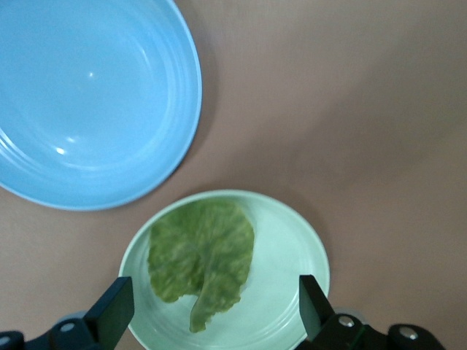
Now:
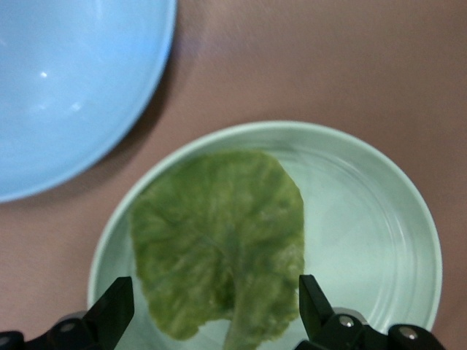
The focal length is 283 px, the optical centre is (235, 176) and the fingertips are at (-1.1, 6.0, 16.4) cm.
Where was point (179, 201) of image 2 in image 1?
[180, 223]
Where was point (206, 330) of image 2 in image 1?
[182, 299]
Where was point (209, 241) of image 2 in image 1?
[194, 248]
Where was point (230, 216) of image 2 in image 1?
[209, 235]
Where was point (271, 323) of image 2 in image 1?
[221, 302]
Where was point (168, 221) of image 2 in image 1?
[172, 233]
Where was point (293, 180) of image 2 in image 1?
[250, 222]
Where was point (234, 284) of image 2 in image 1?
[204, 276]
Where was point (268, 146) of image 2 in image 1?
[238, 201]
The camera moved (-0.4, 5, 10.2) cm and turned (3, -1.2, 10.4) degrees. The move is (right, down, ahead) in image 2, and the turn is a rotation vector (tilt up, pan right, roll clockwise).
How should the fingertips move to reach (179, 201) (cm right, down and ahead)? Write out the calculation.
In image 1: (180, 223)
Lens distortion: small
Corrected for the turn = (180, 223) rotated by (-3, 1.2, -10.4) degrees = (196, 247)
Parallax in y = 247 - 201 = 46 px
Pixels from centre = 247 - 176 = 71 px
Depth = (focal length * move down - pixels from centre * move ahead) / parallax = (283 * 5 - 71 * 10.2) / 46 = (1415 - 724.2) / 46 = 690.8 / 46 = 15.0 cm
Right of the camera = (x - centre x) * depth / focal length = (179 - 235) * 15.0 / 283 = -3.0 cm
Down from the camera = (y - centre y) * depth / focal length = (201 - 176) * 15.0 / 283 = 1.3 cm
From the fingertips = (right, down, depth) - fingertips = (-3.0, 1.3, 15.0) - (-1.1, 6.0, 16.4) = (-1.9, -4.7, -1.4) cm
Between the fingers? no
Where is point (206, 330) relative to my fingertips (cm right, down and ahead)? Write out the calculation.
In image 1: (182, 299)
Lens distortion: small
Corrected for the turn = (182, 299) rotated by (-3, 1.2, -10.4) degrees = (212, 324)
Parallax in x = 212 - 206 = 6 px, too small to triangulate
Estimated depth ≈ 17.4 cm
Right of the camera = (x - centre x) * depth / focal length = (206 - 235) * 17.4 / 283 = -1.8 cm
Down from the camera = (y - centre y) * depth / focal length = (330 - 176) * 17.4 / 283 = 9.5 cm
From the fingertips = (right, down, depth) - fingertips = (-1.8, 9.5, 17.4) - (-1.1, 6.0, 16.4) = (-0.7, 3.5, 1.0) cm
Between the fingers? no
